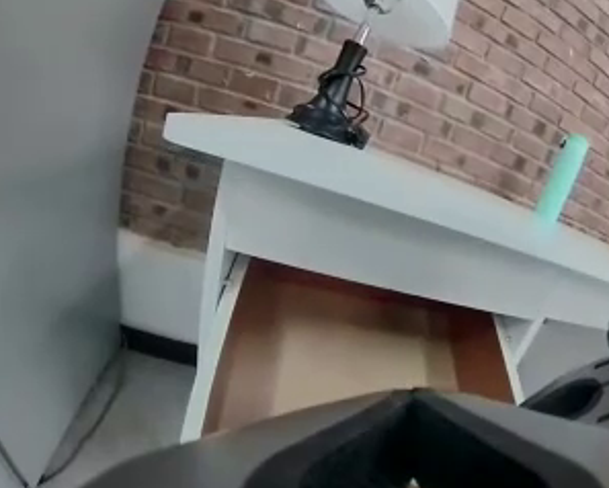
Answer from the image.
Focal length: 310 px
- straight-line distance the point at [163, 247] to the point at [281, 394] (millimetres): 659
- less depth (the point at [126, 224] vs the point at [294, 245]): point at [294, 245]
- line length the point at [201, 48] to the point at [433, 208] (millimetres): 726
